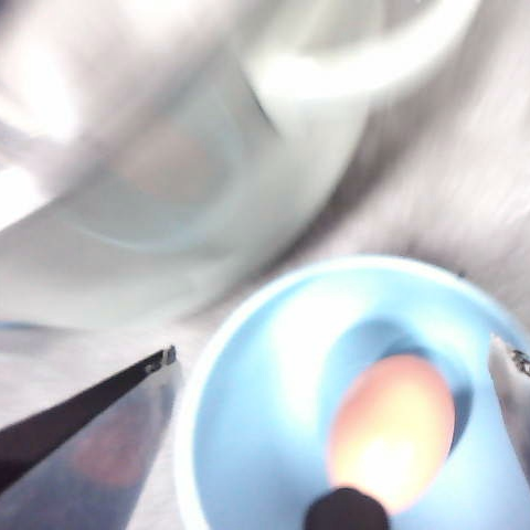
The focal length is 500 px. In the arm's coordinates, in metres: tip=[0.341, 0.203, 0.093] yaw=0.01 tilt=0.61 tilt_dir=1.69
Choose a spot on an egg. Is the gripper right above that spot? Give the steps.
Egg: pixel (390, 441)
Going straight down, the gripper lands at: (348, 366)
Error right in the image ≈ 0.015 m
Error up in the image ≈ -0.025 m
Image right, in the arm's axes = (cos(yaw), sin(yaw)) = (cos(0.01), sin(0.01)) = (1.000, 0.010)
Image up, in the arm's axes = (-sin(yaw), cos(yaw)) = (-0.010, 1.000)
Move = error right × image right + error up × image up = 0.015 × (1.000, 0.010) + (-0.025) × (-0.010, 1.000) = (0.015, -0.025) m
New position = tip + move = (0.341, 0.203) + (0.015, -0.025) = (0.356, 0.178) m
Length of the move = √(0.015² + (-0.025)²) = 0.029 m
Lined up (within 0.02 m)? 0.029 ≥ 0.02, so no
